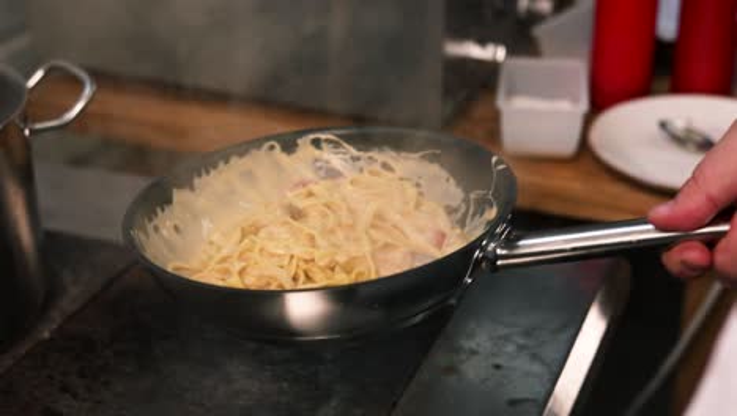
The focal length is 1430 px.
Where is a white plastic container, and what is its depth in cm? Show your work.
Position in the image: (542, 106)
Opposite edges: (537, 155), (547, 59)
Span in pixels = sqrt((547 - 537)**2 + (155 - 59)**2) = 97 px
Physical span ~ 10.1 cm
Distance = focal length * physical span / span in pixels = 1430 * 10.1 / 97 = 148.9 cm
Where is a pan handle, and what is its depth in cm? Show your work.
Position in the image: (591, 243)
Opposite edges: (487, 252), (726, 227)
Span in pixels = sqrt((726 - 487)**2 + (252 - 227)**2) = 240 px
Physical span ~ 16.7 cm
Distance = focal length * physical span / span in pixels = 1430 * 16.7 / 240 = 99.5 cm
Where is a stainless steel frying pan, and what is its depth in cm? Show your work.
Position in the image: (392, 289)
Opposite edges: (151, 270), (728, 227)
Span in pixels = sqrt((728 - 151)**2 + (270 - 227)**2) = 579 px
Physical span ~ 39.3 cm
Distance = focal length * physical span / span in pixels = 1430 * 39.3 / 579 = 97.1 cm
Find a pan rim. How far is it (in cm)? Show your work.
Position in the image: (329, 289)
Opposite edges: (122, 229), (515, 188)
Span in pixels = sqrt((515 - 122)**2 + (229 - 188)**2) = 395 px
Physical span ~ 27.9 cm
Distance = focal length * physical span / span in pixels = 1430 * 27.9 / 395 = 101.0 cm
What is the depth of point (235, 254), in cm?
102.9
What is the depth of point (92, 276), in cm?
118.4
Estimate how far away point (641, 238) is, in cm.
99.2
